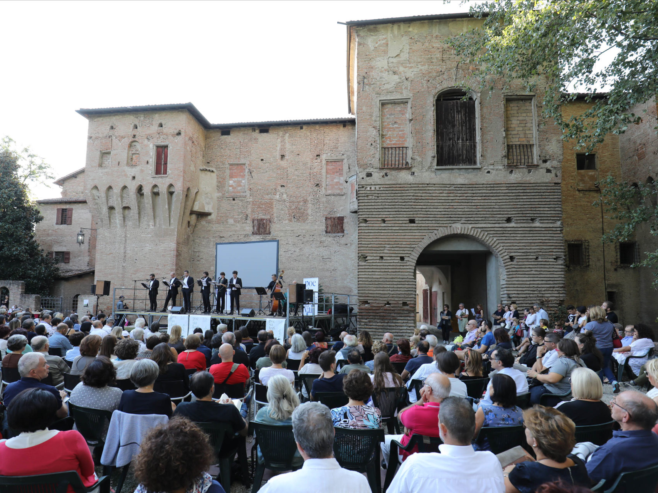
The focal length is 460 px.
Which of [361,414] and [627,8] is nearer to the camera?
[361,414]

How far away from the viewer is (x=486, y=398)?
13.7 feet

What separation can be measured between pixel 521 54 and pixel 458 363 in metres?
10.2

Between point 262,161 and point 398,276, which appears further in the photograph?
point 262,161

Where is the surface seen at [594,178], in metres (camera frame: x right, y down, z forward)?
(10.90, -2.81, 19.09)

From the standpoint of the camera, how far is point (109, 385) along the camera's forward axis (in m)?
4.16

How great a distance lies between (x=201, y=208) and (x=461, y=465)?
65.5 ft

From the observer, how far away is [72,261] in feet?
87.9

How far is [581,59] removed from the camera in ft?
33.9

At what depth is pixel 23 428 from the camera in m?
2.64

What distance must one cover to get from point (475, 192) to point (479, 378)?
1073 cm

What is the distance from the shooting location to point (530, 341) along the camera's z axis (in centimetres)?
963

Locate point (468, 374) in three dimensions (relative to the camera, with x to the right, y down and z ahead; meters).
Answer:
(1.59, 1.46, 5.28)

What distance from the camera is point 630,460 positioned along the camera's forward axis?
9.32 ft

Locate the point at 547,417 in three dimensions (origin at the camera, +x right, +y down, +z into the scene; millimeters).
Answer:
(1185, 931, 2525)

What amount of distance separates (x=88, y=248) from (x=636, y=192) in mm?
26788

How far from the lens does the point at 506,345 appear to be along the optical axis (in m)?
7.41

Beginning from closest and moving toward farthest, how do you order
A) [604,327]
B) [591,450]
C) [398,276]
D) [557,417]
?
[557,417]
[591,450]
[604,327]
[398,276]

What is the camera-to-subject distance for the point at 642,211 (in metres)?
13.9

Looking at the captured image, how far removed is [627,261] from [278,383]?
772 inches

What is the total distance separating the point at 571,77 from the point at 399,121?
598cm

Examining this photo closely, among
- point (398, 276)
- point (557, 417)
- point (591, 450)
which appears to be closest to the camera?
point (557, 417)

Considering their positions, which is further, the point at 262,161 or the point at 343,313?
the point at 262,161
